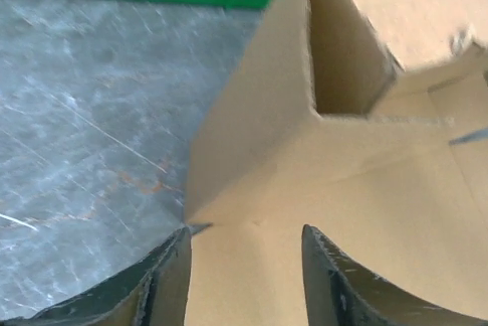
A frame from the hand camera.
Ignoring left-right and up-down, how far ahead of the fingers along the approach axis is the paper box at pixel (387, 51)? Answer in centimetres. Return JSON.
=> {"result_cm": 3.0}
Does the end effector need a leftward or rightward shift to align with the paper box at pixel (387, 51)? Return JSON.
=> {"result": "right"}
